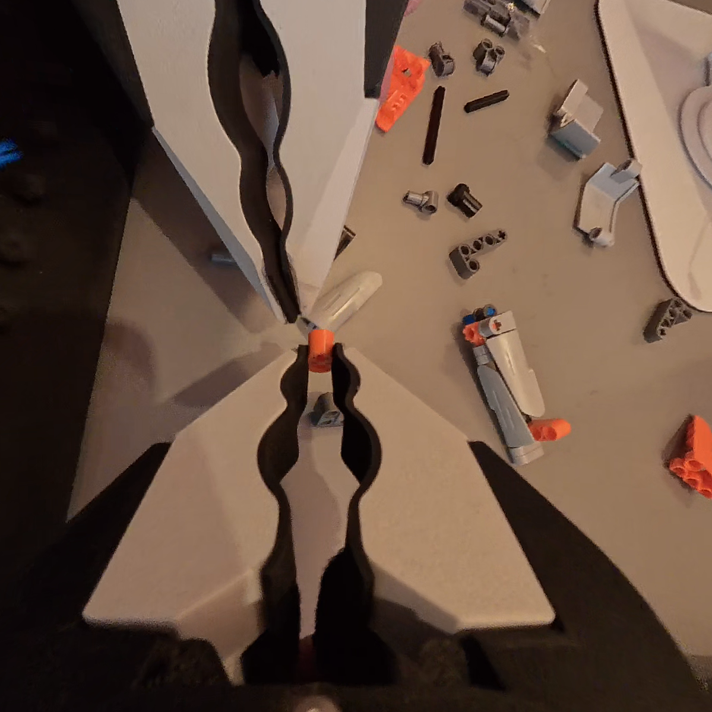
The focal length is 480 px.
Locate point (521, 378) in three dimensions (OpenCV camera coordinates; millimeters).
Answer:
(69, 11, 208)

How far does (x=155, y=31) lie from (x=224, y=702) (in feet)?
0.46

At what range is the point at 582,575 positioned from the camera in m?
0.07

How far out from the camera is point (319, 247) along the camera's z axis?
140mm

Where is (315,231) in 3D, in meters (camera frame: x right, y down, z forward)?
(-0.012, -0.034, 0.137)

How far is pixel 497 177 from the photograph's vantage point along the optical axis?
266mm

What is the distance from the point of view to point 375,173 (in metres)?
0.24

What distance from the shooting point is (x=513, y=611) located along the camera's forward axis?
6.4cm

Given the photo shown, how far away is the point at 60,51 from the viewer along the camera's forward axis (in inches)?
6.63

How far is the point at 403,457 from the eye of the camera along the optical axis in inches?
3.55

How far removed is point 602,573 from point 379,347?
0.15 m

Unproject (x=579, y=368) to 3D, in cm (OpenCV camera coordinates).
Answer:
(11.1, 0.8, 25.0)

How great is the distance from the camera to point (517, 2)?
313mm

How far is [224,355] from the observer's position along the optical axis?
18.2 cm

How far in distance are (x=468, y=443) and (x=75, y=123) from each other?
16.7cm

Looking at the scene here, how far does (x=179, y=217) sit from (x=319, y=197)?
8.6 centimetres

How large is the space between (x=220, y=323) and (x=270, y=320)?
20 mm
